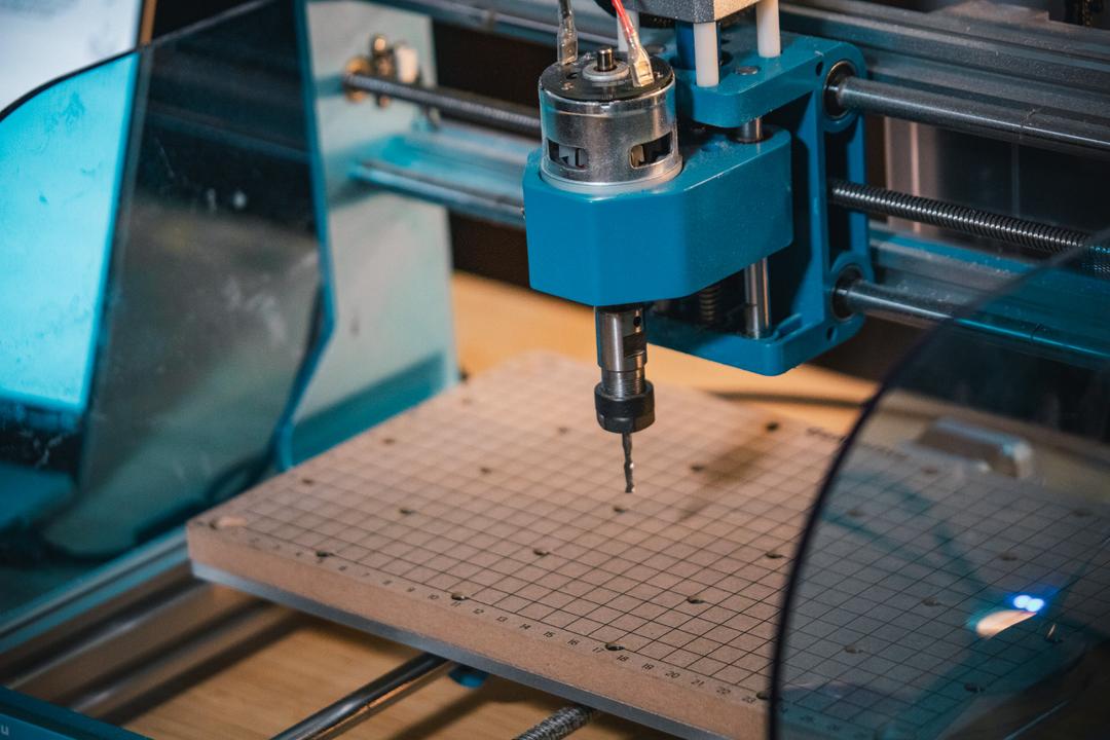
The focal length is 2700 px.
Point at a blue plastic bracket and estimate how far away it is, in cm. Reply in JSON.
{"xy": [662, 226], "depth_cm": 85.7}
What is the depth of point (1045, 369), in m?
0.778
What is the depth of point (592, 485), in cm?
106.7
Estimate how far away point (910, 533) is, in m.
0.790
